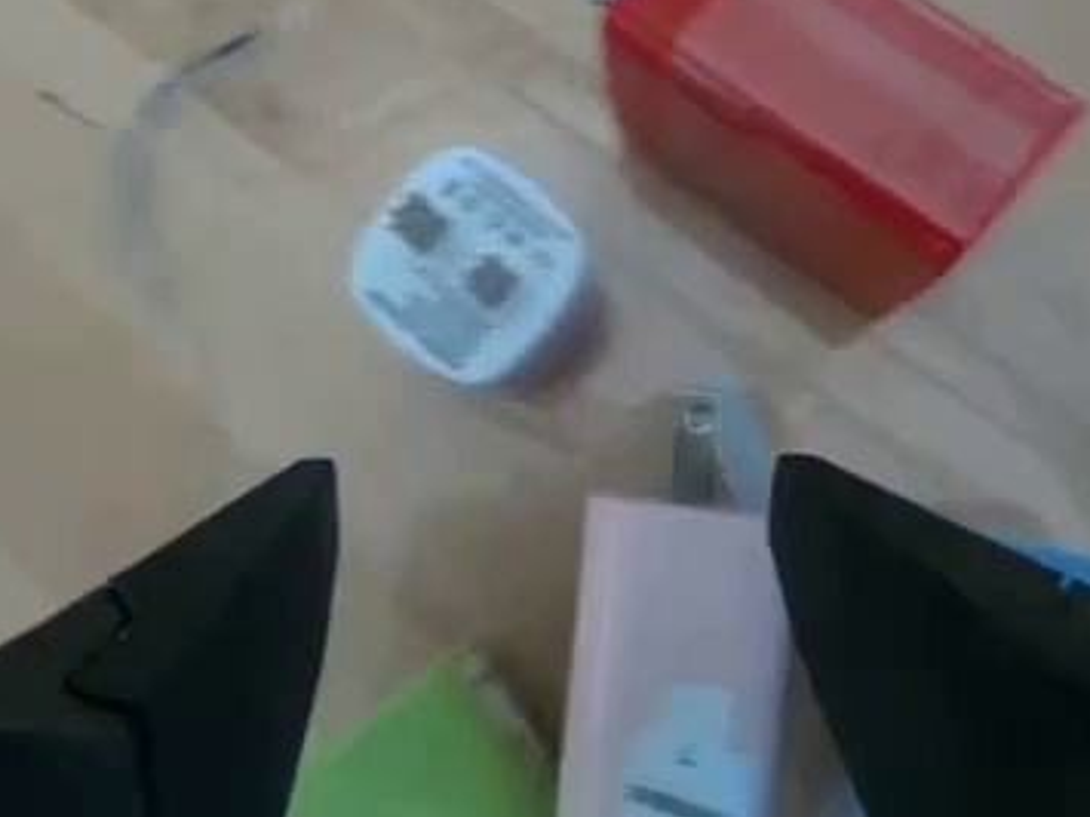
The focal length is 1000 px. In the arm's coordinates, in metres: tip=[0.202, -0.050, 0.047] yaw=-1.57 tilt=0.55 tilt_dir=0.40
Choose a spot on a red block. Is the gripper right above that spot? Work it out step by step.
Red block: at (821, 102)
Spot straight below the gripper: (593, 496)
Error right in the image ≈ 0.030 m
Error up in the image ≈ 0.048 m
Image right, in the arm's axes = (cos(yaw), sin(yaw)) = (cos(-1.57), sin(-1.57)) = (0.001, -1.000)
Image up, in the arm's axes = (-sin(yaw), cos(yaw)) = (1.000, 0.001)
Move = error right × image right + error up × image up = 0.030 × (0.001, -1.000) + 0.048 × (1.000, 0.001) = (0.048, -0.030) m
New position = tip + move = (0.202, -0.050) + (0.048, -0.030) = (0.250, -0.080) m
Distance to move = √(0.048² + (-0.030)²) = 0.057 m
Lined up (within 0.02 m)? 0.057 ≥ 0.02, so no
